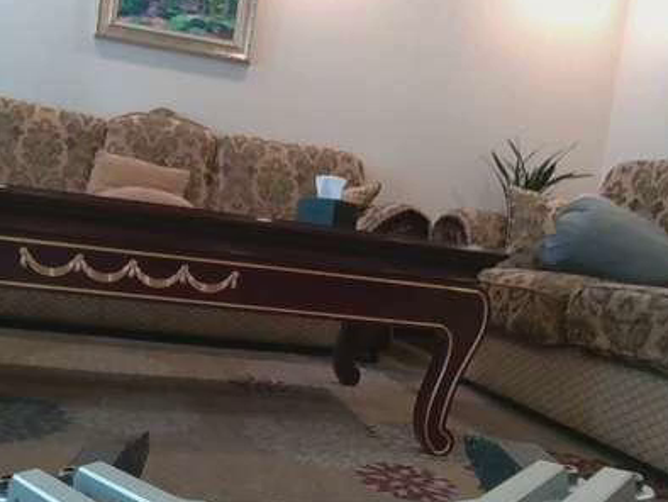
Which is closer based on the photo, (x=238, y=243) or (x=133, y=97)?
(x=238, y=243)

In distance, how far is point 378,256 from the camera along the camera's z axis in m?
1.536

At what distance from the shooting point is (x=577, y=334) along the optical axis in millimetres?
1872

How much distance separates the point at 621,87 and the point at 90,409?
3.707m

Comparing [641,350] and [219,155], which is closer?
[641,350]

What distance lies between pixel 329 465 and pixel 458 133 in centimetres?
285.5

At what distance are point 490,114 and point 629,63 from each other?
35.10 inches

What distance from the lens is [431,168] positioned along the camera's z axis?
3.899 m

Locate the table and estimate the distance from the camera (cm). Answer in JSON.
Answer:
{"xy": [117, 265], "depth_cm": 137.2}

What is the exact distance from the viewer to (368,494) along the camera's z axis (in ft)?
4.193

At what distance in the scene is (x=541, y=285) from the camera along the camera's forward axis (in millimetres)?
2060

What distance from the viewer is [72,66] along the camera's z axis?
130.64 inches

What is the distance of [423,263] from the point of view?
1.571 metres

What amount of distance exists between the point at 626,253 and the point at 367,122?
6.224 feet

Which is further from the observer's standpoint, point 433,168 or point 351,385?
point 433,168

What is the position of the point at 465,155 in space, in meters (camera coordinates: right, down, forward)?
(0.750, -0.547, 3.956)

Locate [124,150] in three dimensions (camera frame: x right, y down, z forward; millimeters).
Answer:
(-999, -480, 3129)

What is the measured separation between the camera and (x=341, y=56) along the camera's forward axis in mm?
3725
